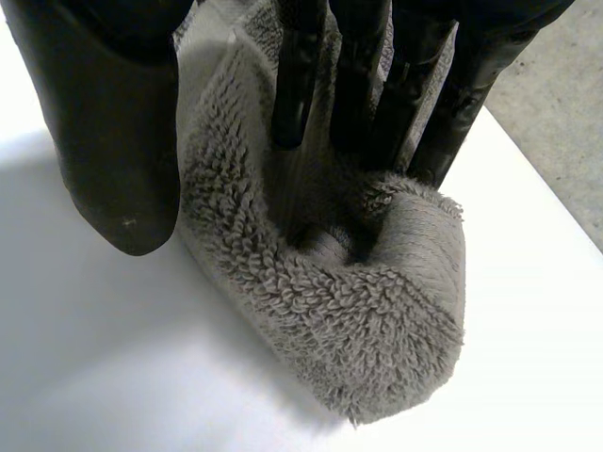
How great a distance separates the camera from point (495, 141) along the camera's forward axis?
572 mm

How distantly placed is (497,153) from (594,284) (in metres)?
0.225

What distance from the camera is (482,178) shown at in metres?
0.482

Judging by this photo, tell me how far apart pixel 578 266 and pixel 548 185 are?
164 millimetres

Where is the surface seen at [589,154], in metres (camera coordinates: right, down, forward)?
(0.457, -0.107, 0.577)

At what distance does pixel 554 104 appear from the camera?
1.908ft

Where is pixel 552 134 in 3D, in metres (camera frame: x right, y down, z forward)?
(0.412, -0.144, 0.595)

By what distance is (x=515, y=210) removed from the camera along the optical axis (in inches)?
19.14

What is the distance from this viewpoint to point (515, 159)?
0.589 metres

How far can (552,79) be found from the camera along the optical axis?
0.572 m

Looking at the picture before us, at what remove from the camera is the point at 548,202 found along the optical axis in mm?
578

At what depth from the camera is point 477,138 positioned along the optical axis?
1.743 ft

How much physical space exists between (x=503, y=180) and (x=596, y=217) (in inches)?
8.60

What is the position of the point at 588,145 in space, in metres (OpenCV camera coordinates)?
(0.453, -0.121, 0.574)

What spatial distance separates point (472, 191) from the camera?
0.453 meters

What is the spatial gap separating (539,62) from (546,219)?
0.824 feet

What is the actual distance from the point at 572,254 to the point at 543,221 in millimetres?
64
